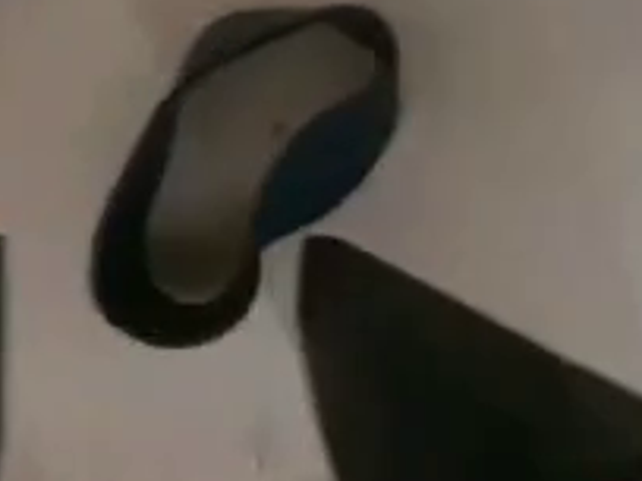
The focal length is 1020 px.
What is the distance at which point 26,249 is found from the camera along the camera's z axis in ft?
0.491

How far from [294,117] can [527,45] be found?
0.032m

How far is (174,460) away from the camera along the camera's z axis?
0.166 metres

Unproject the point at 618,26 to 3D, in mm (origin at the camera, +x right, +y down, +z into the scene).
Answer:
(38, -28, 144)

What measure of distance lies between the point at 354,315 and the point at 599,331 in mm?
77

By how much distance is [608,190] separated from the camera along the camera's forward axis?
153 mm

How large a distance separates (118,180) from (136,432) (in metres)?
0.042

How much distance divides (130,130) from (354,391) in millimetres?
63

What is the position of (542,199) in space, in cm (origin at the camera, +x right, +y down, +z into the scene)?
(2.9, -0.6, 15.3)

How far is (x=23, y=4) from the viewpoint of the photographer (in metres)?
0.135

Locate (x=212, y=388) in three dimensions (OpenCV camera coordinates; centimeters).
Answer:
(-1.7, 2.2, 16.1)

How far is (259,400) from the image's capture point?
162 millimetres

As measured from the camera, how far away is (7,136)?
0.142 meters

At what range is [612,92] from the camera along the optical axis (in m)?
0.147

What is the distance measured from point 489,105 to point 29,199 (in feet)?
0.216

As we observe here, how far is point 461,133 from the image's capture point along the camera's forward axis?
148mm

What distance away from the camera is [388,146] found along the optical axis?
147 millimetres
